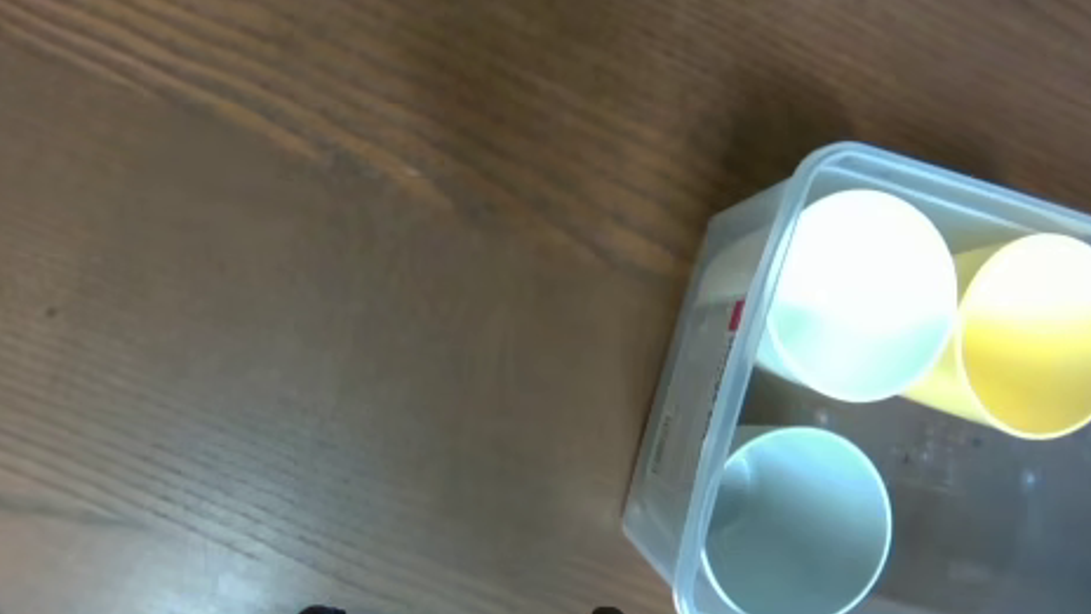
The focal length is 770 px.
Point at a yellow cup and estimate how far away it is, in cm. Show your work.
Pixel: (1026, 375)
Endpoints: (999, 427), (1068, 239)
Apparent span = √((1068 - 999)² + (427 - 239)²) = 200 px
Physical span ≈ 7.4 cm
Distance from the camera = focal length × physical span / apparent span = 770 × 7.4 / 200 = 28.5 cm
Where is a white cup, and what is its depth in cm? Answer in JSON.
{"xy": [802, 516], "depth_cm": 32.4}
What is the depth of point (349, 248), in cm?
34.6
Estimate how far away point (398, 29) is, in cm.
34.2
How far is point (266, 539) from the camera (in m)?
0.351
